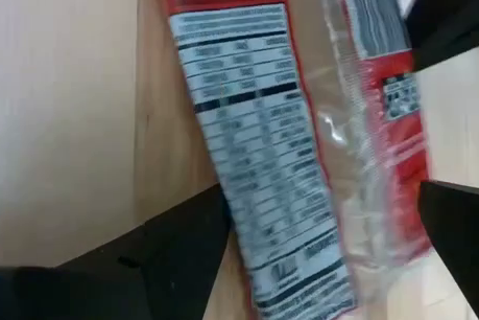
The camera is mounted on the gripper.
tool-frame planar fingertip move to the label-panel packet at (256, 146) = left: 19 mm, then up: 22 mm
